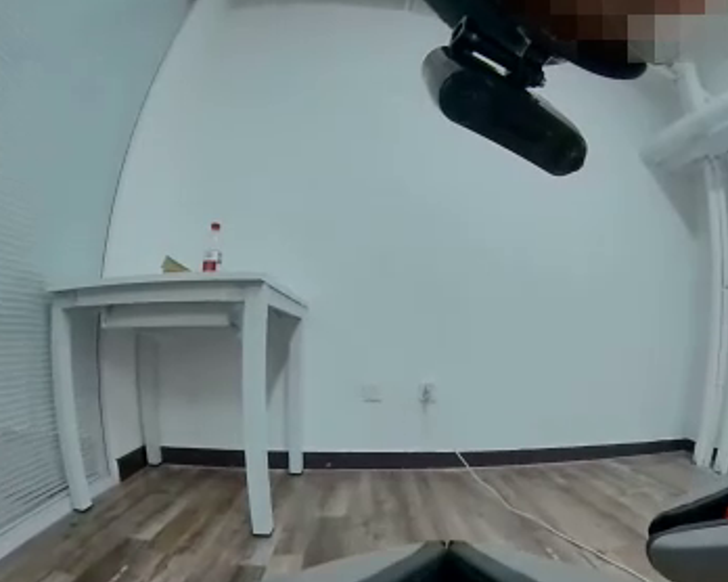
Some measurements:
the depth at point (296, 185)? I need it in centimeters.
Seen from the camera, point (296, 185) lies at a depth of 155.0 centimeters.

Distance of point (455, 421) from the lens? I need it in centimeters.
From the viewpoint of this photo, point (455, 421) is 136.4 centimeters away.

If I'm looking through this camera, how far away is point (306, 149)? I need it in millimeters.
Point (306, 149) is at a depth of 1581 millimeters.

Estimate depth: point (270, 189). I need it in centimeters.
The depth of point (270, 189) is 154.7 centimeters.

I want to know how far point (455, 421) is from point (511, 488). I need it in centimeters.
Point (455, 421) and point (511, 488) sit about 42.0 centimeters from each other.

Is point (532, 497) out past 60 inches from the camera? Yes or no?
No

